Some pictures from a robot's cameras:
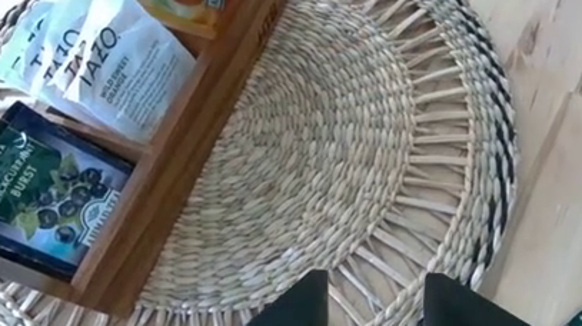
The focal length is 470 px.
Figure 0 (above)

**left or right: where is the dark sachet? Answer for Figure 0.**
Left.

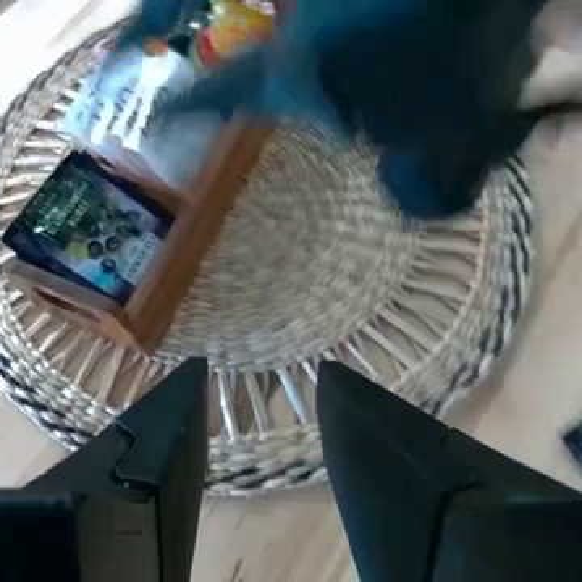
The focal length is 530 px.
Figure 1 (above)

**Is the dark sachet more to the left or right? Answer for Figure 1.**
Left.

